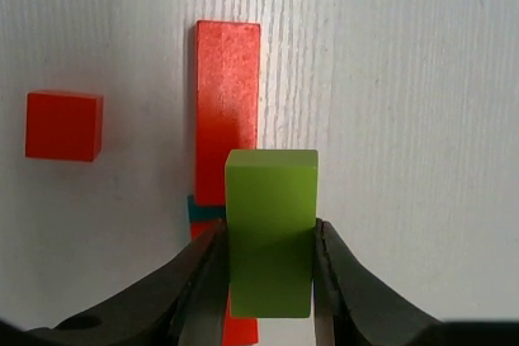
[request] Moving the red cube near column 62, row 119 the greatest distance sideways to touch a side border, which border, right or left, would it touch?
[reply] right
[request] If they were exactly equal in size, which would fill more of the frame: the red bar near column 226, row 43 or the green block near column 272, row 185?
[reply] the green block
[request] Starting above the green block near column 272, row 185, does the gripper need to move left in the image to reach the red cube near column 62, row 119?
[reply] yes
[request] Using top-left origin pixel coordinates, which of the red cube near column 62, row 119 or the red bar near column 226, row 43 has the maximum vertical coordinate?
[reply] the red cube
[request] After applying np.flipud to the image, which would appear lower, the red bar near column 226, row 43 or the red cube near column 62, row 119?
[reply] the red bar
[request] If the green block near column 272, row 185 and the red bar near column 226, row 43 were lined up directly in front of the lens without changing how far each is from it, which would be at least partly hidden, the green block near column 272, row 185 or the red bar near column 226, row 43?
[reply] the red bar
